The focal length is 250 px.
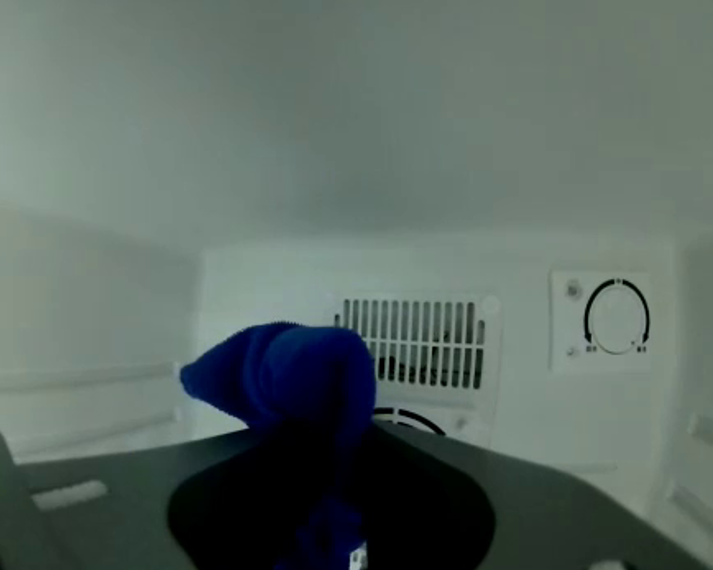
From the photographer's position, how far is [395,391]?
13.2 centimetres

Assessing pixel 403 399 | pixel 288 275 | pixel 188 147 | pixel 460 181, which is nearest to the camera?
pixel 188 147

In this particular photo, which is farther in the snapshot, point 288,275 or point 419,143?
point 288,275

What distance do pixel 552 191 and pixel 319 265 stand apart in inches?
5.07

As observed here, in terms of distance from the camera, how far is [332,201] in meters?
0.111

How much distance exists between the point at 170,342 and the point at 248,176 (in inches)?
6.25

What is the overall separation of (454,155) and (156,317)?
212 millimetres

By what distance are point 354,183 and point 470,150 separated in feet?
0.146

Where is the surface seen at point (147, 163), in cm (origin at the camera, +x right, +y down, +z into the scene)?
(-7.5, -4.6, 6.8)

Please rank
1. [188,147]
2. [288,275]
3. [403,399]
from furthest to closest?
[288,275] > [403,399] > [188,147]

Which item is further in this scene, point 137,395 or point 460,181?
point 137,395

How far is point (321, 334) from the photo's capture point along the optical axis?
0.083 meters

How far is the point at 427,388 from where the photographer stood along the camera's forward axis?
128 millimetres

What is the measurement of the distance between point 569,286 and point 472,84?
4.58 inches

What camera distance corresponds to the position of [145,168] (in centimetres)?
7.0

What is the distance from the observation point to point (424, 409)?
12.3 cm

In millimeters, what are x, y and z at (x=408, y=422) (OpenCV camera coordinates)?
(28, 73, 120)

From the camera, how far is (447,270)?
13.3 cm

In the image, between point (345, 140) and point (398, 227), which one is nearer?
point (345, 140)

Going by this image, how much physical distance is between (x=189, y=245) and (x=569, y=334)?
0.830 feet

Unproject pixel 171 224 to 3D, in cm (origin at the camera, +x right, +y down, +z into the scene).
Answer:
(-11.1, -3.8, 12.6)

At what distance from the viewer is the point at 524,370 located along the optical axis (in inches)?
4.49

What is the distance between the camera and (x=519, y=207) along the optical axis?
10.2 centimetres
